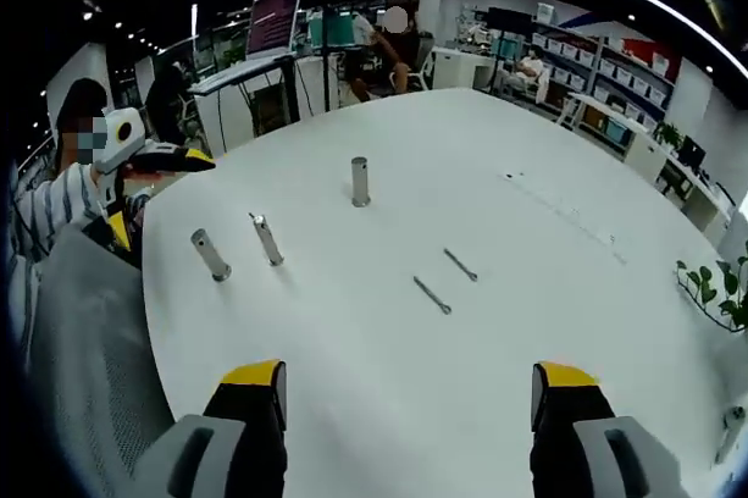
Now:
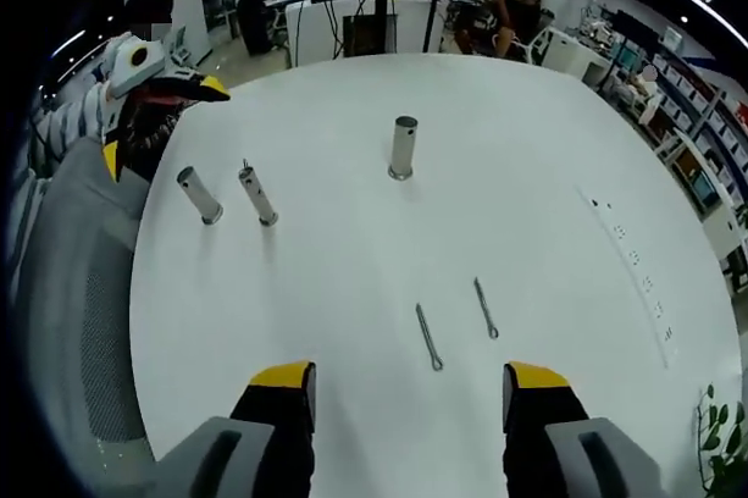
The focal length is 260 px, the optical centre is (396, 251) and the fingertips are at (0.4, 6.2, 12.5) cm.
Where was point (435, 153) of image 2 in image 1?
[381, 181]
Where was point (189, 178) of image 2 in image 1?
[203, 237]
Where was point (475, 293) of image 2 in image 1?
[448, 258]
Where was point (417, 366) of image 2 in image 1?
[433, 316]
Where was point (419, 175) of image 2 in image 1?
[376, 200]
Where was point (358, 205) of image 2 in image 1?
[341, 231]
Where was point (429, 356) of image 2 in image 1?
[438, 306]
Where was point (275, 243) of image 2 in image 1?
[290, 277]
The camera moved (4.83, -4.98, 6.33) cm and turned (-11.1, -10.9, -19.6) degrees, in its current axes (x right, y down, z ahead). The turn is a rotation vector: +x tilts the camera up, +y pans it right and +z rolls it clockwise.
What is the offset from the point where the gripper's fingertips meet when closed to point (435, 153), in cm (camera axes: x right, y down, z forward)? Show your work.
Match in image 1: (381, 181)
Lens distortion: too large to triangulate
Depth ≈ 27.6 cm
Right of the camera ≈ 4.3 cm
Down from the camera ≈ -11.2 cm
Offset = (right, down, depth) − fingertips = (4.3, -11.2, 27.6) − (0.4, 6.2, 12.5) = (3.9, -17.4, 15.1) cm
If I closed now, would that point be between the fingertips? no
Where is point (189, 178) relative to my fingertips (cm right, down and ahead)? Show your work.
Match in image 1: (203, 237)
Lens distortion: too large to triangulate
Depth ≈ 16.1 cm
Right of the camera ≈ -17.6 cm
Down from the camera ≈ -6.2 cm
Offset = (right, down, depth) − fingertips = (-17.6, -6.2, 16.1) − (0.4, 6.2, 12.5) = (-18.0, -12.4, 3.6) cm
If I closed now, would that point be between the fingertips? no
